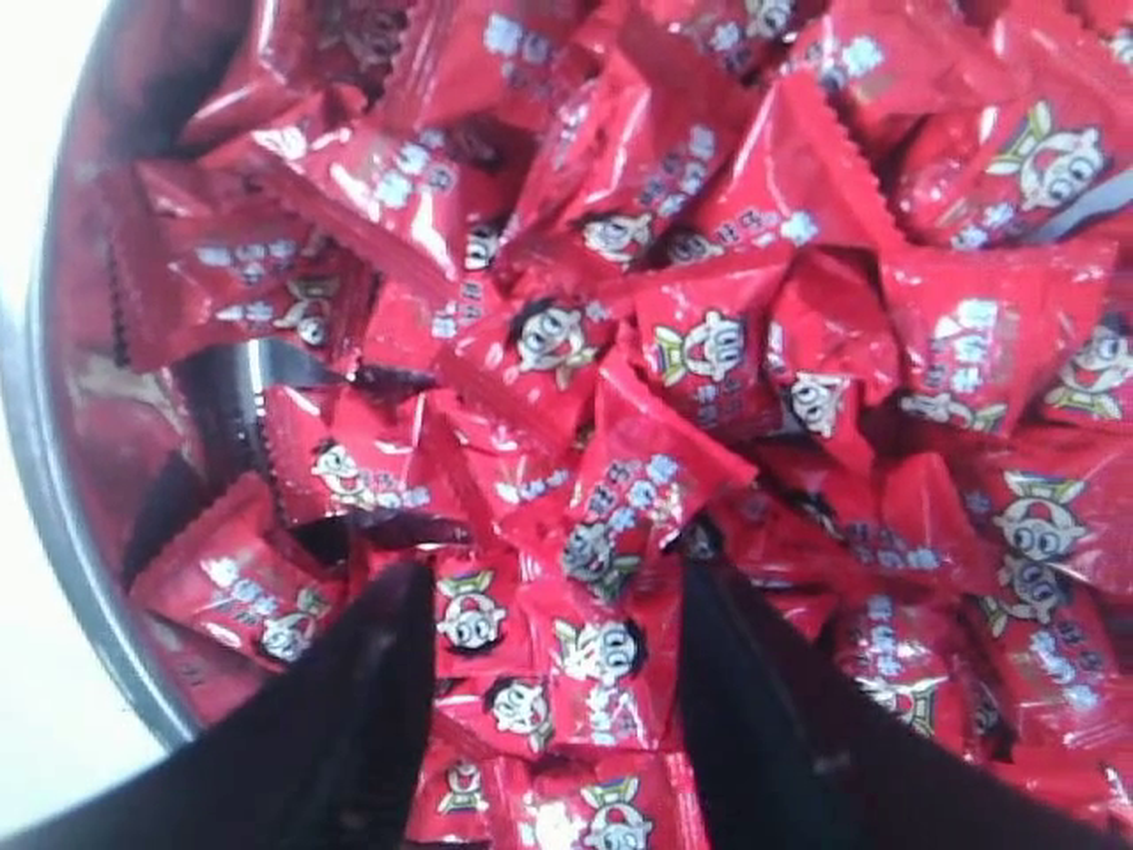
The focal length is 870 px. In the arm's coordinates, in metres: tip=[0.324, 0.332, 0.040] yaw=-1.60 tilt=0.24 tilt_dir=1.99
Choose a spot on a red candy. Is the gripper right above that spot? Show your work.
Red candy: pixel (988, 323)
Going straight down, the gripper lands at: (584, 540)
Gap right in the image: about 0.055 m
Gap up in the image: about 0.035 m
Image right, in the arm's axes = (cos(yaw), sin(yaw)) = (cos(-1.60), sin(-1.60)) = (-0.029, -1.000)
Image up, in the arm's axes = (-sin(yaw), cos(yaw)) = (1.000, -0.029)
Move = gap right * image right + gap up * image up = 0.055 * (-0.029, -1.000) + 0.035 * (1.000, -0.029) = (0.033, -0.056) m
Target = tip + move = (0.324, 0.332) + (0.033, -0.056) = (0.357, 0.276) m
Length of the move = sqrt(0.033^2 + (-0.056)^2) = 0.065 m
Lined up (within 0.02 m)? 0.065 >= 0.02, so no
